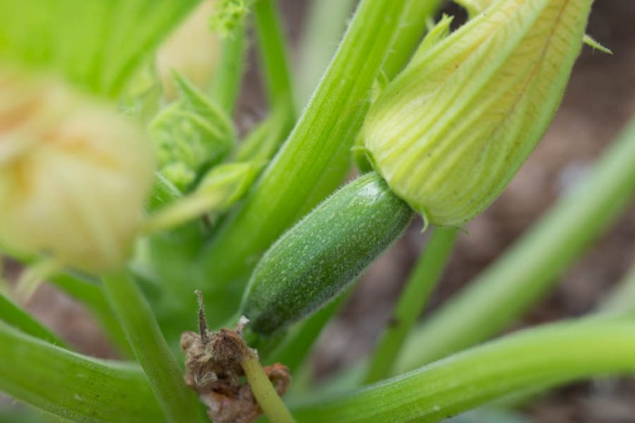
### Camera distance of the small green bud cluster at [190, 135]? No need to be exact.
55 centimeters

### teleop here, will the small green bud cluster at [190, 135] fit between the pads at 2 centimeters open? True or false?
False

### Compute the depth of the young green squash in camera coordinates. No need to be exact.
50 centimeters

### 1.8 centimeters of clearance, enough for the young green squash? True or false?
False

### Measure longest side of the young green squash. No need to be exact.
7 centimeters

